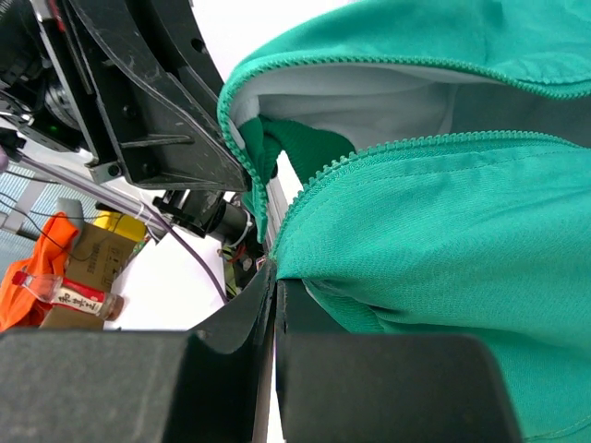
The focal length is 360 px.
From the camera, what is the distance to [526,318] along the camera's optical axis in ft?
0.432

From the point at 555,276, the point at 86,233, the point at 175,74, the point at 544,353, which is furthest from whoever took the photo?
the point at 86,233

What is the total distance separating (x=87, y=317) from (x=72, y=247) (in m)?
0.265

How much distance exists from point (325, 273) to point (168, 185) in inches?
4.17

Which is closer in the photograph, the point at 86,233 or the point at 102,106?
the point at 102,106

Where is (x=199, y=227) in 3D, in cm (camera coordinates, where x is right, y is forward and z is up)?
(-13.8, 51.8, -0.1)

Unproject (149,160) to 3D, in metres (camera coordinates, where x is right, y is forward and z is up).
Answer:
(-0.081, 0.198, 0.037)

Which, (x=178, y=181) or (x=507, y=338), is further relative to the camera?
(x=178, y=181)

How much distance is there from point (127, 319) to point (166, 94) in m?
0.781

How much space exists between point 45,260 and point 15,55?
91.4cm

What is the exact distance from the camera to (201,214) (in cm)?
51.1

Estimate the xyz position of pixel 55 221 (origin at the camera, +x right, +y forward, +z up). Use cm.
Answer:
(-67.7, 101.1, 1.4)

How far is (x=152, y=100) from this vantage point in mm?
179

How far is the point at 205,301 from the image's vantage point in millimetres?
594

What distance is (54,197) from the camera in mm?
1047

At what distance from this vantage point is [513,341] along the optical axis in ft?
0.492

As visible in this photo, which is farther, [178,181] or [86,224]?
[86,224]

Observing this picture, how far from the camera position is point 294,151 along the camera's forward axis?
0.174 metres

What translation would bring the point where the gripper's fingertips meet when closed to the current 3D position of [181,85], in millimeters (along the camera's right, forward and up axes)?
(-48, 21, 84)

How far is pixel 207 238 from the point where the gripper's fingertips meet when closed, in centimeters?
56.6

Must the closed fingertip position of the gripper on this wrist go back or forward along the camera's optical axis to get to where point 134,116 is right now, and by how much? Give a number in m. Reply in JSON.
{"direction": "forward", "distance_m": 0.039}

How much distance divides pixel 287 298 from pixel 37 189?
2.849ft

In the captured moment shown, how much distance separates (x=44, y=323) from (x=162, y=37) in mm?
911

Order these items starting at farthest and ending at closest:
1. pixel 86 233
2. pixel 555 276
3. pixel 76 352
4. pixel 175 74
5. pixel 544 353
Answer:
pixel 86 233 > pixel 175 74 > pixel 544 353 > pixel 555 276 > pixel 76 352

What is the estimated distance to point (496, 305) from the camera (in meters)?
0.131

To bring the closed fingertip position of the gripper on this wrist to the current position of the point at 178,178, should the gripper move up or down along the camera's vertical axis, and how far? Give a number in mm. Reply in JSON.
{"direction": "up", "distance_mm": 42}

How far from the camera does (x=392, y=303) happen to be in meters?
0.135
